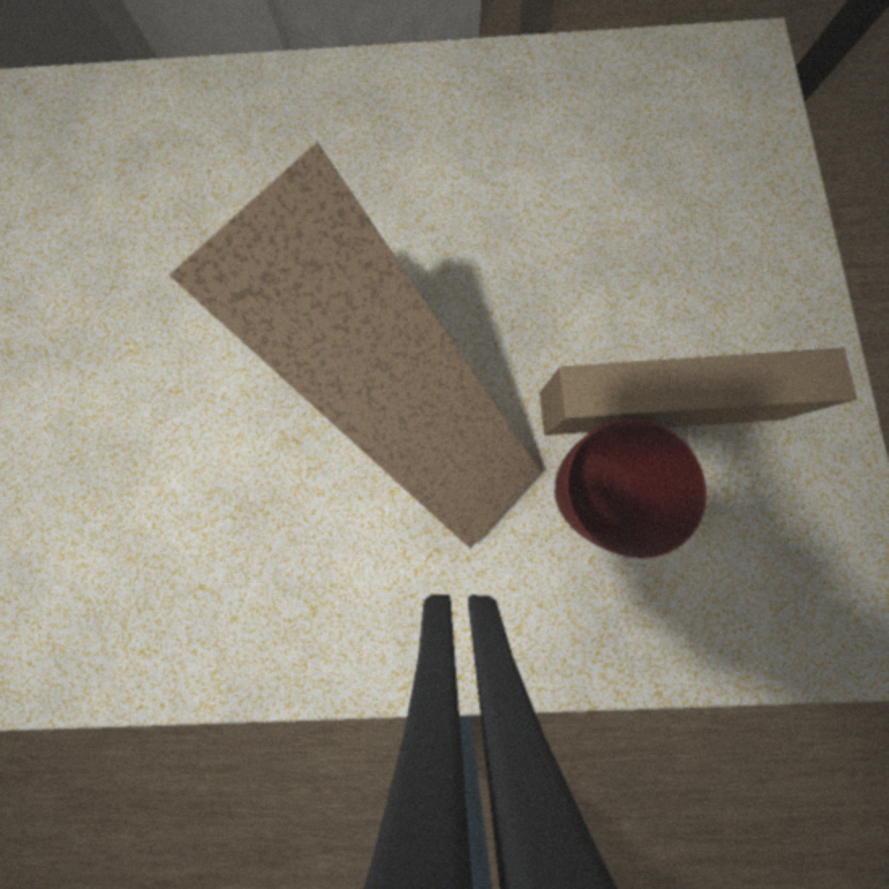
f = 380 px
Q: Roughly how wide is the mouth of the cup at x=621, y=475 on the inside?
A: around 8.6 cm
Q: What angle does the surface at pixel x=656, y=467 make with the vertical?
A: around 11°
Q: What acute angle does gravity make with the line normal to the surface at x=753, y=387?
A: around 0°
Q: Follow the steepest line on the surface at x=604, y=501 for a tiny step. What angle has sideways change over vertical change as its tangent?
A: around 90°
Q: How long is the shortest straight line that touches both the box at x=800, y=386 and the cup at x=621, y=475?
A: around 0.6 cm
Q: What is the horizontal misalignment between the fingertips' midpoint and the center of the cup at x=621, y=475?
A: around 12.5 cm
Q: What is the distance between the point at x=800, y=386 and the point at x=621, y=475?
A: around 12.8 cm
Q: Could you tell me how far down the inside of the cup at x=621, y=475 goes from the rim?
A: around 6.6 cm
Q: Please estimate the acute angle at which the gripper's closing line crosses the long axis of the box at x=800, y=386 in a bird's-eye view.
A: around 4°
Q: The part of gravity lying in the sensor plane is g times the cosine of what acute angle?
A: around 80°
